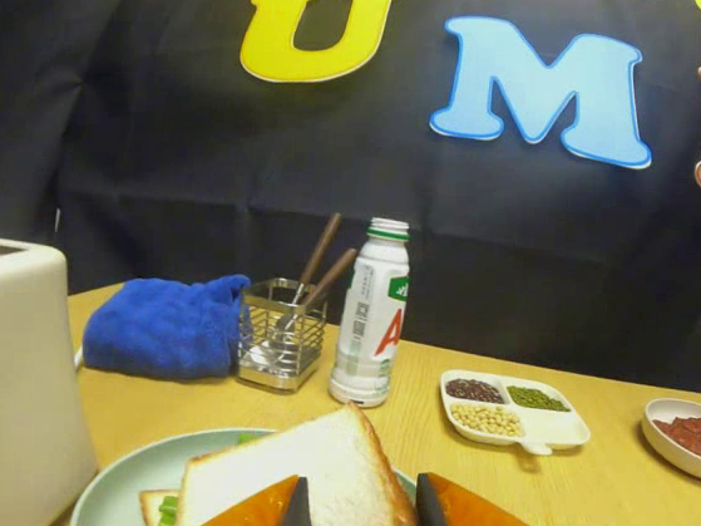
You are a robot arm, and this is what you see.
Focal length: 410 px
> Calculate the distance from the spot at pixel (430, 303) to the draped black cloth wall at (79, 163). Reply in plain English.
Taking depth into account, the spot at pixel (430, 303) and the draped black cloth wall at (79, 163) are 84.4 cm apart.
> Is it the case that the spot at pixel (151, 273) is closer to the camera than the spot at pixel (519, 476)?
no
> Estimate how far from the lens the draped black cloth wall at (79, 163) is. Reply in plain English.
The depth of the draped black cloth wall at (79, 163) is 78.1 cm.
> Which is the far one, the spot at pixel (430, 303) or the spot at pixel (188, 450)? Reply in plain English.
When the spot at pixel (430, 303) and the spot at pixel (188, 450) are compared by camera distance, the farther is the spot at pixel (430, 303).
